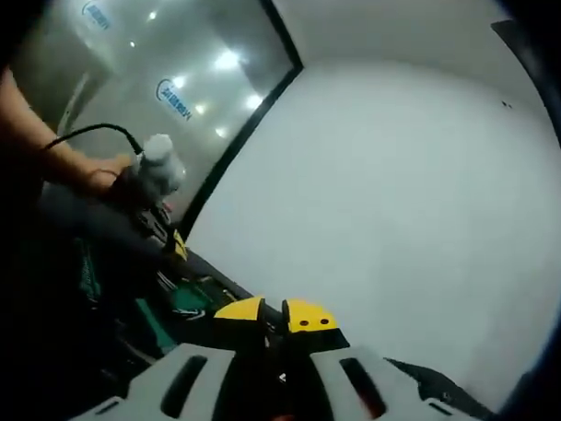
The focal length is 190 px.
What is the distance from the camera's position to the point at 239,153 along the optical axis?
3.364 feet

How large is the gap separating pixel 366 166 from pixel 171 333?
77.0 centimetres

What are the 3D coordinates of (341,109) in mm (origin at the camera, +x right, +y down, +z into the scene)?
(321, -530, 888)

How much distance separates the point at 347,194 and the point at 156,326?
678 mm

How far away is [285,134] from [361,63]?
2.962 ft

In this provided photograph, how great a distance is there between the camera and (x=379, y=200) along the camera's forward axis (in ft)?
2.04

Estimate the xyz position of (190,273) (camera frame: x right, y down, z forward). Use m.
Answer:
(-0.197, 0.137, 0.378)

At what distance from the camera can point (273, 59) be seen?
1049mm

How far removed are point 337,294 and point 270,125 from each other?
36.18 inches

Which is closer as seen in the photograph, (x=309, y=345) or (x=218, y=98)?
(x=309, y=345)

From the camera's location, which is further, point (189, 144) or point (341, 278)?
point (189, 144)

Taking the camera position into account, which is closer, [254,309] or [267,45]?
[254,309]

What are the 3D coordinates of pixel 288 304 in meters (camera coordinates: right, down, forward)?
(0.005, 0.051, 0.097)

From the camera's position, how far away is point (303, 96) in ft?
3.49

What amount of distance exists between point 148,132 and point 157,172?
68.3cm

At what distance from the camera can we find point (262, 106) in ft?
3.68

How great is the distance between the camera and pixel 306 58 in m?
1.22

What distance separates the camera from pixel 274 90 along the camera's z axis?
3.830 feet

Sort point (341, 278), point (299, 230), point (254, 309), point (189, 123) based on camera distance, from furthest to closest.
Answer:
point (189, 123) > point (299, 230) > point (341, 278) > point (254, 309)

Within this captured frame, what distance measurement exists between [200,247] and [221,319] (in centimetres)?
85.6

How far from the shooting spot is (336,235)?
2.086 feet

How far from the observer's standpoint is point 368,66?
3.243 ft

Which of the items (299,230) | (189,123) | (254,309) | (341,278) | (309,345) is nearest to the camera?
(309,345)
